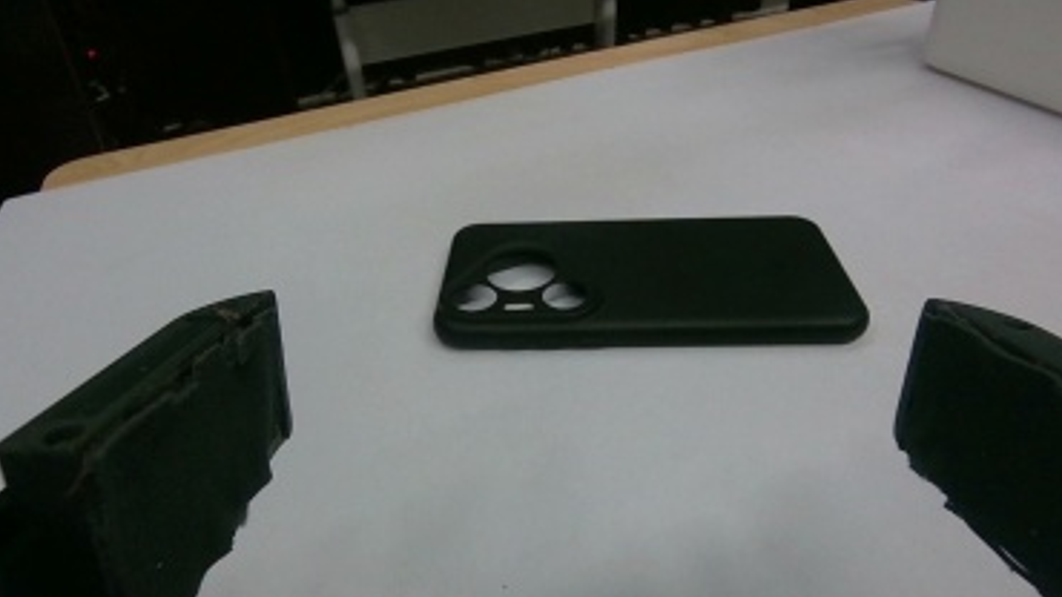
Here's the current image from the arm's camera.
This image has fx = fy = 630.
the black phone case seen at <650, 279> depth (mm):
250
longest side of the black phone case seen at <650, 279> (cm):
16
